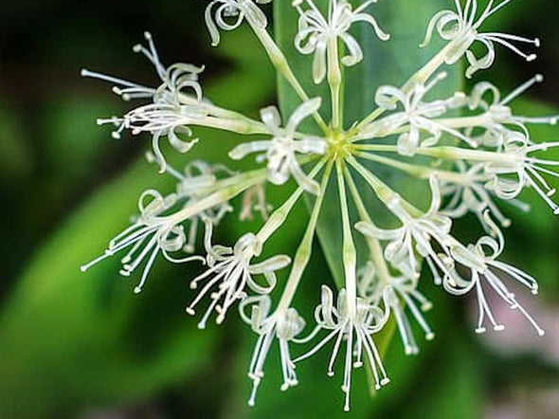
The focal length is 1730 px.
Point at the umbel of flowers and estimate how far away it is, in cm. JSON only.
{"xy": [339, 175], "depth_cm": 13.0}
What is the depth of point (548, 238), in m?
0.196
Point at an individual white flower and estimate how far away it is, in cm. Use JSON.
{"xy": [170, 105], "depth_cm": 13.3}
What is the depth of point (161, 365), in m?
0.190
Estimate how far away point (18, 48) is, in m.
0.220
